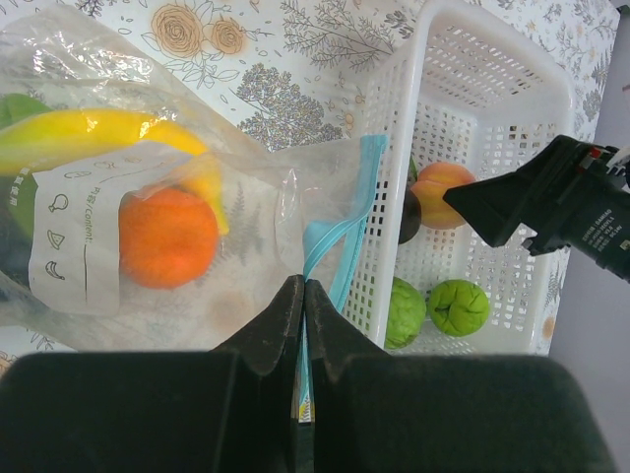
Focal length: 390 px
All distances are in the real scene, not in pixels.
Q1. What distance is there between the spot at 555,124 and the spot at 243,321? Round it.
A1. approx. 16 inches

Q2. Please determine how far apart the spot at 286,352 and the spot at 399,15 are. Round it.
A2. approx. 18 inches

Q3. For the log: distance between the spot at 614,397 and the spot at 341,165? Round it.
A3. approx. 26 inches

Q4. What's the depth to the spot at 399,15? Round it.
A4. approx. 16 inches

